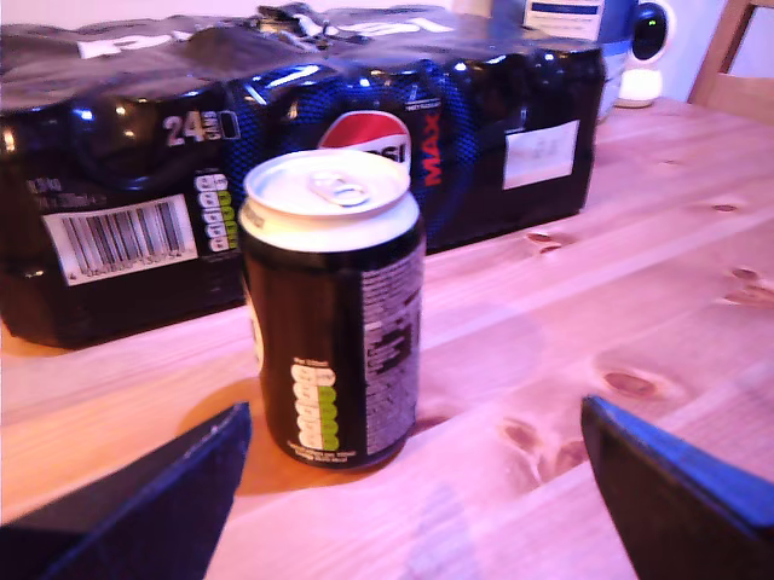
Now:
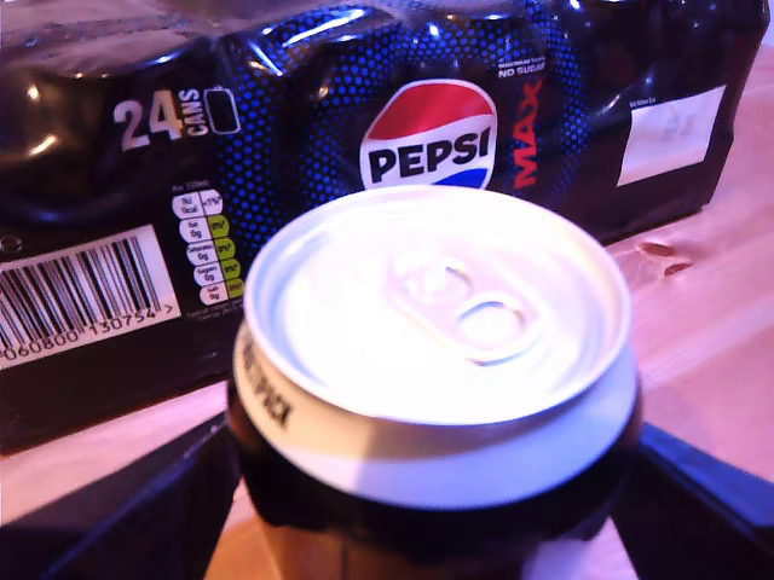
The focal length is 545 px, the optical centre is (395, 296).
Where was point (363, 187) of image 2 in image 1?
hidden
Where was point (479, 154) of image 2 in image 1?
[399, 160]
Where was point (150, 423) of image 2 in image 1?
[173, 333]
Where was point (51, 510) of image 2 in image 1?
on the gripper
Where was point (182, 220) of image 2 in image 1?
[201, 192]
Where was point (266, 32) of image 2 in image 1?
[256, 79]
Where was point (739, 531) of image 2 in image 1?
on the gripper
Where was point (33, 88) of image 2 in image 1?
[120, 107]
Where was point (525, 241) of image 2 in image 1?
[374, 169]
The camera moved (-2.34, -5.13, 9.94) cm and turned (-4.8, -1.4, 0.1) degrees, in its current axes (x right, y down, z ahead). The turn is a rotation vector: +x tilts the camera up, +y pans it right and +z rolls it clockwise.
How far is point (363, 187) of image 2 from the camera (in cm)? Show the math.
In image 1: hidden, so can't triangulate
Depth by eye ~ 19.9 cm
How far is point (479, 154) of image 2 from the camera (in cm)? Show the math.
In image 1: (399, 160)
Lens distortion: small
Corrected for the turn = (399, 160) rotated by (4.8, 1.4, -0.1) degrees = (412, 110)
Parallax in x = 412 - 479 = -67 px
Pixels from centre = 412 - 395 = 17 px
Depth = (focal length * move right - pixels from centre * move ahead) / parallax = (545 * (-2.34) - 17 * 9.94) / (-67) = (-1275.3 - 168.98) / (-67) = -1444.28 / (-67) = 21.6 cm
